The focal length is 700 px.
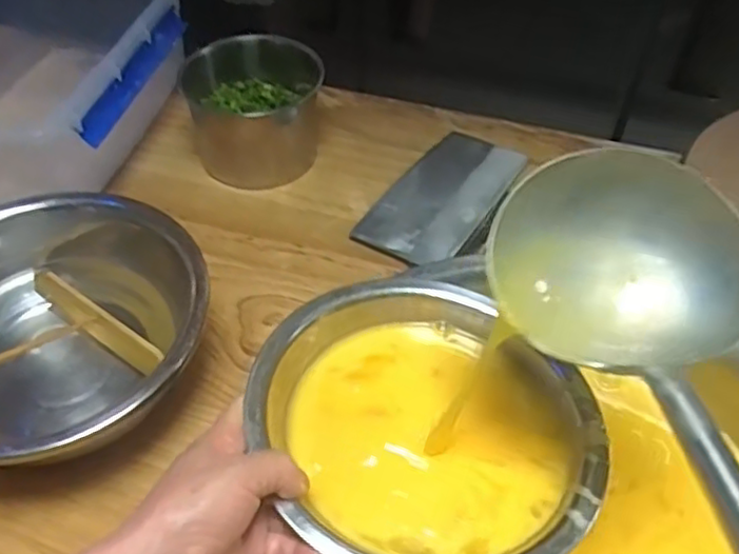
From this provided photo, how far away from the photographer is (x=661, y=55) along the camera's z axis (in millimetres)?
1527

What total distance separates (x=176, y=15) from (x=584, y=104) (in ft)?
4.02

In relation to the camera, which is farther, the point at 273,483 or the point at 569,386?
the point at 569,386

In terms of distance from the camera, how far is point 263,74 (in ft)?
2.64

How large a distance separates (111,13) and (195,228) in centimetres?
42.9

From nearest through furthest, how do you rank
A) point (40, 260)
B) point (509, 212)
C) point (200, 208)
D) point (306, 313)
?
1. point (509, 212)
2. point (306, 313)
3. point (40, 260)
4. point (200, 208)

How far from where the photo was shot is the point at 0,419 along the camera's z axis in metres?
0.56

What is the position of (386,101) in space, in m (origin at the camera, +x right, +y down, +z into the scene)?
(0.021, -0.232, 0.938)

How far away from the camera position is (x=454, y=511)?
1.238 feet

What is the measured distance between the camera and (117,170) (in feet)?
2.68

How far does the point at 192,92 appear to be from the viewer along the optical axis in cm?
79.2

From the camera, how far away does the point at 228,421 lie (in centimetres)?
37.1

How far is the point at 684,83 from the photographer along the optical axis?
1545 millimetres

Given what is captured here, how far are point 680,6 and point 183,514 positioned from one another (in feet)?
4.89

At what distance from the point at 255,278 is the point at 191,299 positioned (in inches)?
5.84

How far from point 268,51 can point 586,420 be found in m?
0.56

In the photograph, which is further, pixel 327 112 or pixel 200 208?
pixel 327 112

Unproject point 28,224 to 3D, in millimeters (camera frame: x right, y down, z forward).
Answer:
(-315, -48, 629)

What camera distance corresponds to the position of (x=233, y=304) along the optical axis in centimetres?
68.2

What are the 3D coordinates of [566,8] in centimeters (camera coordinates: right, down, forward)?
(46.3, -63.4, 171.2)

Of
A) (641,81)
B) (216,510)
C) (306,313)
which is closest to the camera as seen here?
(216,510)

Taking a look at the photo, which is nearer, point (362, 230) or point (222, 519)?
point (222, 519)

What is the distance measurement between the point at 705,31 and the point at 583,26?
314 millimetres
